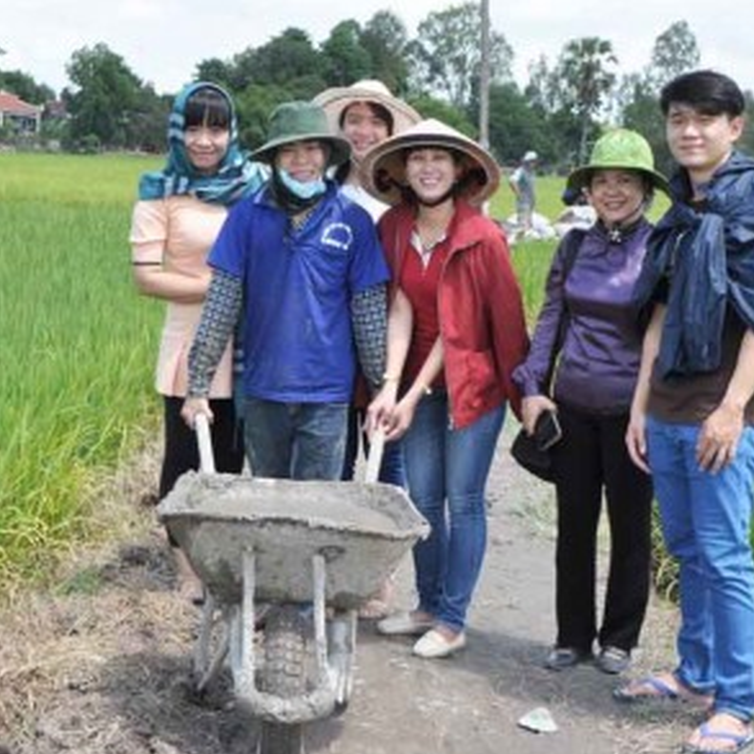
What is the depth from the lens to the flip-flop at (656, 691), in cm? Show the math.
Edge pixels: (613, 691), (710, 695)
Physical span parallel to the image plane ~ 27.8 cm
Span in pixels = sqrt((710 - 613)**2 + (695 - 691)**2) = 97 px
Focal length ~ 1180 px
Depth = focal length * physical span / span in pixels = 1180 * 27.8 / 97 = 338.2 cm
